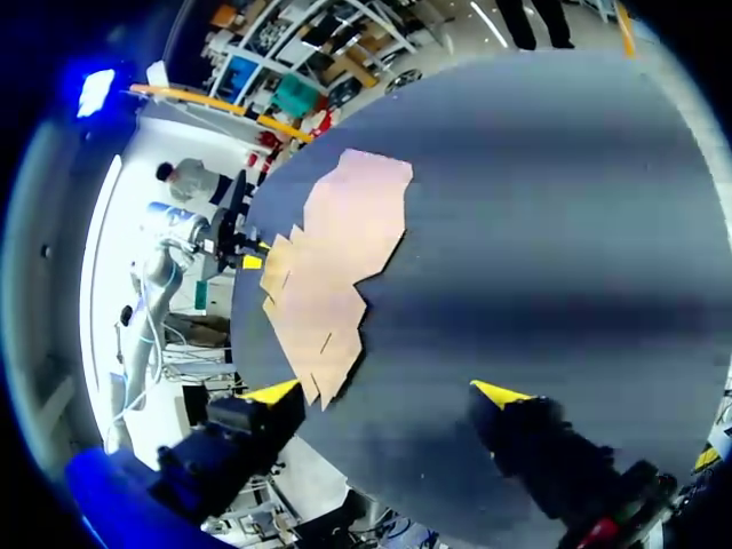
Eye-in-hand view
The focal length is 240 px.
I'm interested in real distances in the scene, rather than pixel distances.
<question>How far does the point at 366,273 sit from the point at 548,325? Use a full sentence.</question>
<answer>Measured in 3D, the distance from the point at 548,325 to the point at 366,273 is 22.8 cm.</answer>
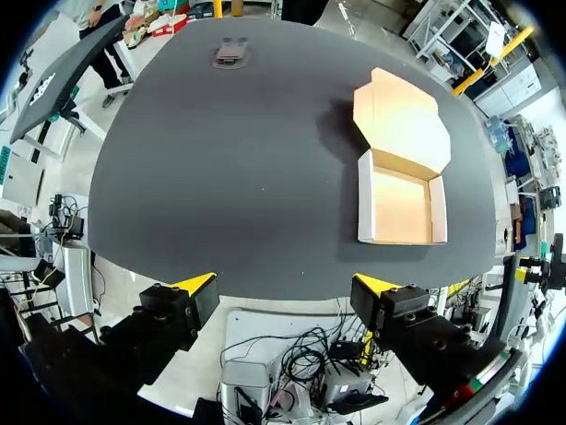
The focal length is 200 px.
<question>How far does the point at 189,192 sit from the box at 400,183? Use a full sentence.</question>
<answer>Measured in 3D, the distance from the box at 400,183 to the point at 189,192 is 36.8 cm.</answer>
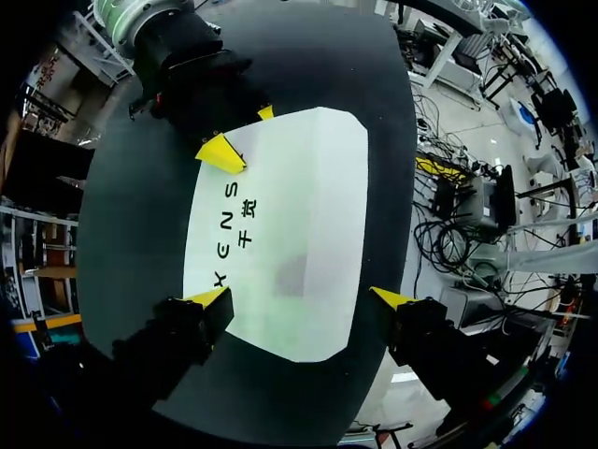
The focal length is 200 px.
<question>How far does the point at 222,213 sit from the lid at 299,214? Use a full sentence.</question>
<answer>Measured in 3D, the distance from the lid at 299,214 to the point at 222,213 is 7.6 cm.</answer>
